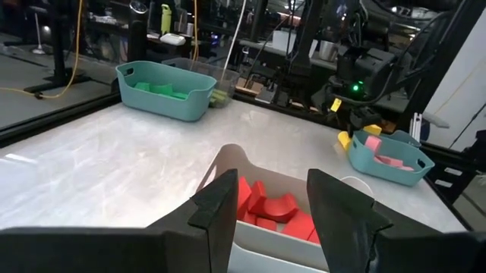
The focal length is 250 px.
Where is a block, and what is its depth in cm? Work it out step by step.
Position in the image: (299, 227)
Opposite edges: (290, 220), (311, 234)
Size in the image = sqrt((311 - 290)^2 + (234 - 220)^2) = 25 px
Actual size ≈ 3.0 cm
Depth = focal length * actual size / size in the image = 250 * 3.0 / 25 = 30.0 cm
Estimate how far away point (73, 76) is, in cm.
314.7
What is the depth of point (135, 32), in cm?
200.5
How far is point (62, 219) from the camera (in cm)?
26.8
